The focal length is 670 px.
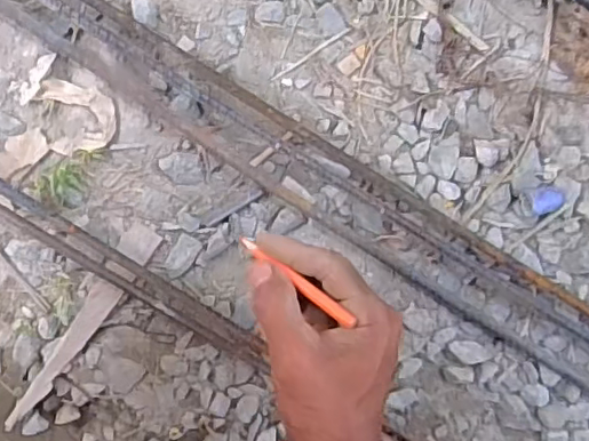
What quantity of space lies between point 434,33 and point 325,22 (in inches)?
3.21

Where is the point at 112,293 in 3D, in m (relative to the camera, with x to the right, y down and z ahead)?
(-0.139, 0.054, 0.498)

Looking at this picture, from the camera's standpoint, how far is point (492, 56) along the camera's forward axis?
1.679 feet

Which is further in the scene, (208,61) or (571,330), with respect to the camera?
(571,330)

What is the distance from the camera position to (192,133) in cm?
47.1

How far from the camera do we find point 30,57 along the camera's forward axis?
464 mm

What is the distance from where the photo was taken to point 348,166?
0.502 metres

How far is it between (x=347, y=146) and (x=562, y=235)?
18.2 cm

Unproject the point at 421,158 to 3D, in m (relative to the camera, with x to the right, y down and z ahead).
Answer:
(0.096, -0.049, 0.518)

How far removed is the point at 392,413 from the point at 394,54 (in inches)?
10.89

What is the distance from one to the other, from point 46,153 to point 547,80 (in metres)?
0.380

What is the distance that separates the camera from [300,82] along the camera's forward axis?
50.0 cm

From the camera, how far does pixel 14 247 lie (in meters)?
0.490

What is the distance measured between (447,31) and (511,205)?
14.1cm

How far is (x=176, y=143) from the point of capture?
49.2cm

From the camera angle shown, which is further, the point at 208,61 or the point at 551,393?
the point at 551,393

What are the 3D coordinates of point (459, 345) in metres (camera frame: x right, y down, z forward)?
(0.126, 0.096, 0.534)

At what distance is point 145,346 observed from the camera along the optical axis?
0.517 meters

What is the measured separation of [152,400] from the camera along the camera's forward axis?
522 mm

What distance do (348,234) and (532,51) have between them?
0.641 ft
